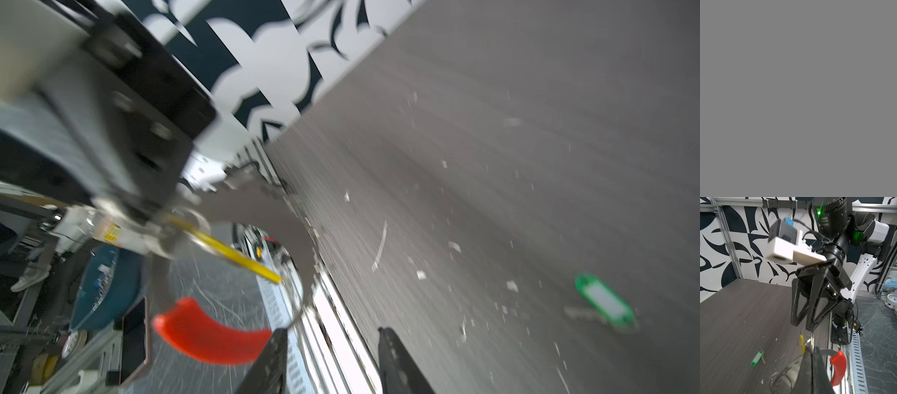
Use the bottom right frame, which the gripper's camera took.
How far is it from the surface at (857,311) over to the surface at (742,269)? 0.872 m
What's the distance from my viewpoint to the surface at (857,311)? 0.563 m
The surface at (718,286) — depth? 0.800 m
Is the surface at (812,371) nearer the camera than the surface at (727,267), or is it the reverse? the surface at (812,371)
